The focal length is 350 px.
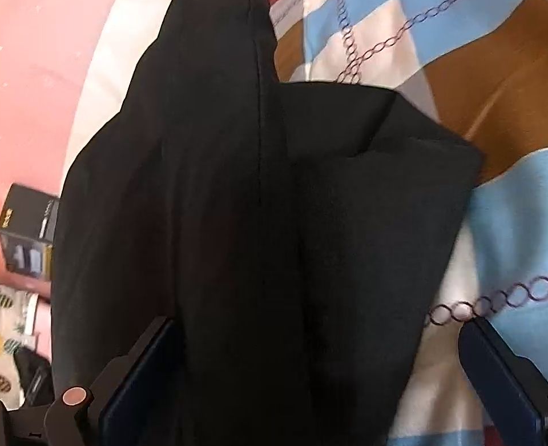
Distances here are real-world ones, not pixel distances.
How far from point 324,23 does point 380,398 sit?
246 millimetres

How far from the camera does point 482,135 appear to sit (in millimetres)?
109

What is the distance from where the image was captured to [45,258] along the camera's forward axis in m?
1.033

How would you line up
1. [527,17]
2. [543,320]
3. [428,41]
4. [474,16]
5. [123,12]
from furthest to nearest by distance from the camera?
1. [123,12]
2. [428,41]
3. [474,16]
4. [527,17]
5. [543,320]

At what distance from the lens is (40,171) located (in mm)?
895

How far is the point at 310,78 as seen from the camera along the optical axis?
225mm

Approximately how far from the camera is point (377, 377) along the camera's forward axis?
0.344 feet

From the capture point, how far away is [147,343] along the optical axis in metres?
0.098

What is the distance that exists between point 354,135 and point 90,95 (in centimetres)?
73.9

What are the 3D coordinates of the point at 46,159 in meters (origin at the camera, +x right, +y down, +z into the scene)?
(-0.659, -0.179, 0.846)

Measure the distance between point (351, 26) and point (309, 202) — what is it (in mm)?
152

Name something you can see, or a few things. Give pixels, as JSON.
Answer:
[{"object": "black garment", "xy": [230, 207]}]

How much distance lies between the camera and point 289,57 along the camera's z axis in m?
0.258

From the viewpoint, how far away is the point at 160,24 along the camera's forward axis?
535 millimetres

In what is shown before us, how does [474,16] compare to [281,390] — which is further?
[474,16]

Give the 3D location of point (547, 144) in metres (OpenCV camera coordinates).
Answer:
(0.086, -0.026, 0.085)

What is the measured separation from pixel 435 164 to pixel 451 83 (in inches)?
1.88
